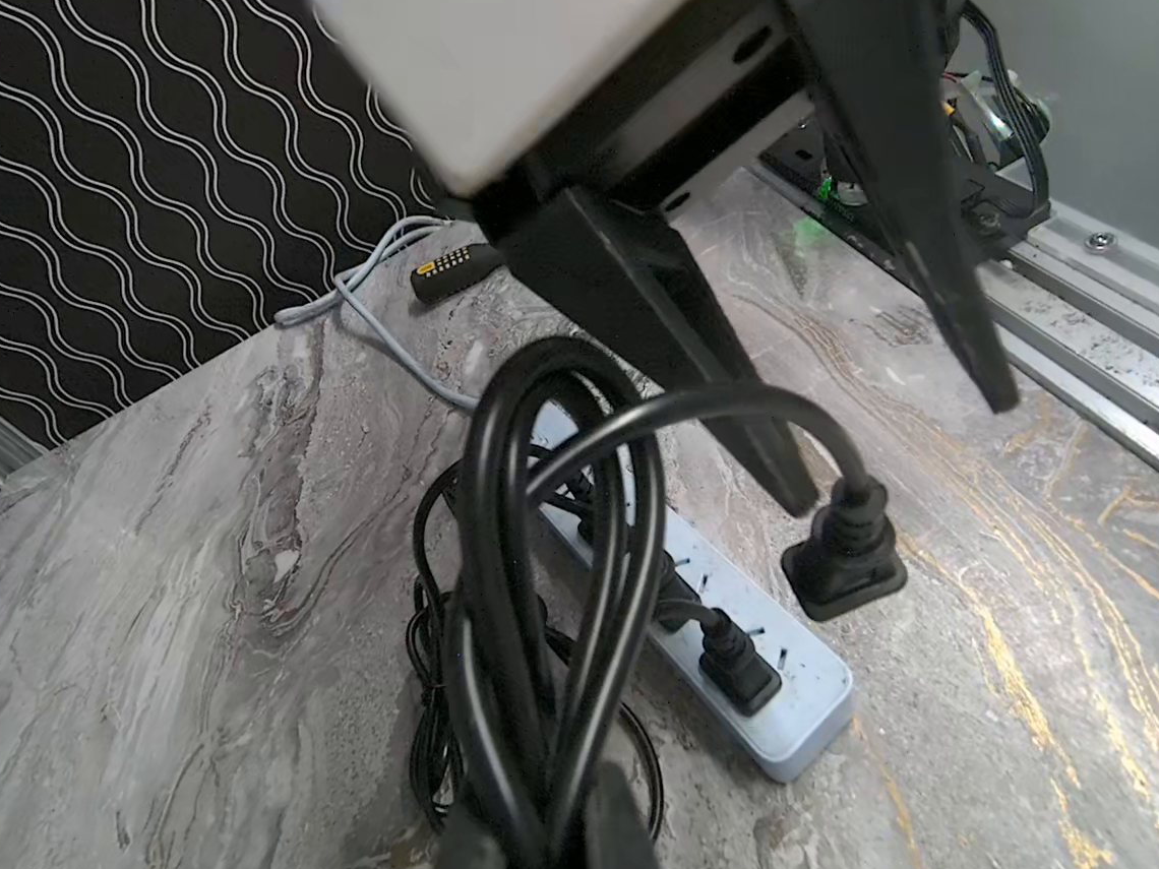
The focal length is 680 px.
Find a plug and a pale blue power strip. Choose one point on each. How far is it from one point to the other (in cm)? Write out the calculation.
Plug: at (736, 668), depth ≈ 23.7 cm
Pale blue power strip: at (797, 723), depth ≈ 23.5 cm
Offset in the image plane ≈ 2.7 cm
Depth offset = 23.7 − 23.5 = 0.2 cm
Straight-line distance = √(offset in the image plane² + depth offset²) = √(2.7² + 0.2²) = 2.7 cm
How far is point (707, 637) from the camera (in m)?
0.24
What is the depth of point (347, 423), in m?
0.49
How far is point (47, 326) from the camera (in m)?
0.65
